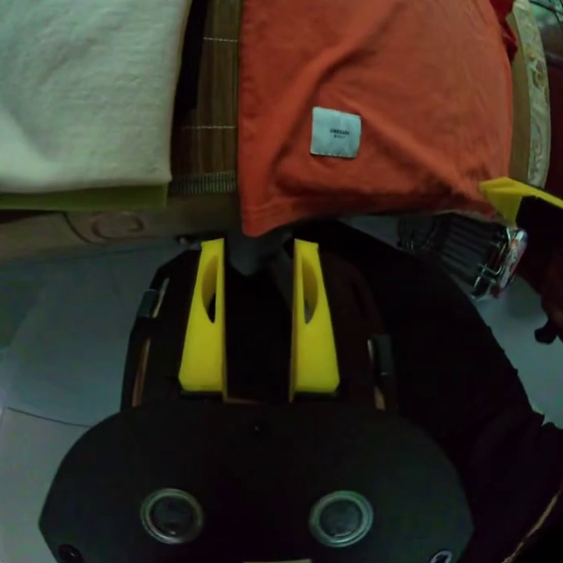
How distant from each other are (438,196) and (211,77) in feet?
1.44

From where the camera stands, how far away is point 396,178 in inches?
12.04

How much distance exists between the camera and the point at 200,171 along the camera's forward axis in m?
0.20

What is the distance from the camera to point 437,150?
31.7 cm

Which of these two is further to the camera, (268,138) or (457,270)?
(457,270)

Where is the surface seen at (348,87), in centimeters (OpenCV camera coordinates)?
(8.9, -23.0, 21.1)

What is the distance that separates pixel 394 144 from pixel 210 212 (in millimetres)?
272

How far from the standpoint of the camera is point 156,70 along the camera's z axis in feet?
0.30

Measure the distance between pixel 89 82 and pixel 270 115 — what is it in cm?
17.4

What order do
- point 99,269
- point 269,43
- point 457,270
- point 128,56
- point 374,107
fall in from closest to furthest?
point 128,56, point 269,43, point 374,107, point 99,269, point 457,270

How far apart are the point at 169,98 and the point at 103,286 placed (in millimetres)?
1052

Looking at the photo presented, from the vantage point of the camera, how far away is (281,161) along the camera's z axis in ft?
0.72

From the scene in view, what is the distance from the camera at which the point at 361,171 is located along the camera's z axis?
0.896 ft

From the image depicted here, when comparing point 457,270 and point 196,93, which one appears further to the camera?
point 457,270

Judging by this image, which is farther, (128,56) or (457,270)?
(457,270)

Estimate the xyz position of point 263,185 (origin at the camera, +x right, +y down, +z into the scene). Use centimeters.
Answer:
(-1.7, -9.6, 21.8)

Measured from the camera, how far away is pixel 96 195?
0.12m

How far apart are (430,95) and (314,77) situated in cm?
24.5

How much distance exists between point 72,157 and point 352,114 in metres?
0.29

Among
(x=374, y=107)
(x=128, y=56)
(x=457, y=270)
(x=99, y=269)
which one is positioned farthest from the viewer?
(x=457, y=270)

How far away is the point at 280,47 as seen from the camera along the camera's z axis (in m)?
0.16

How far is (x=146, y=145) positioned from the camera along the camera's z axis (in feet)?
0.37

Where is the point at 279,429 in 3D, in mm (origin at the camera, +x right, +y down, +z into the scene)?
(0, 37, 52)
